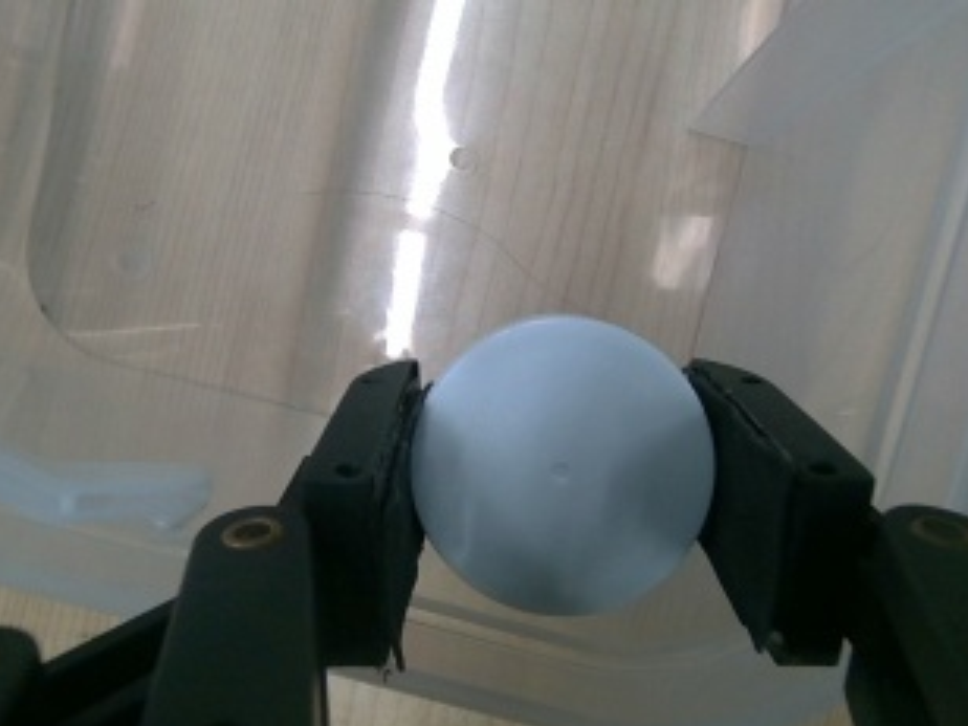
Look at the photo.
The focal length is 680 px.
width across the white ball (inches):
1.5
the white ball depth from viewpoint (inches):
3.2
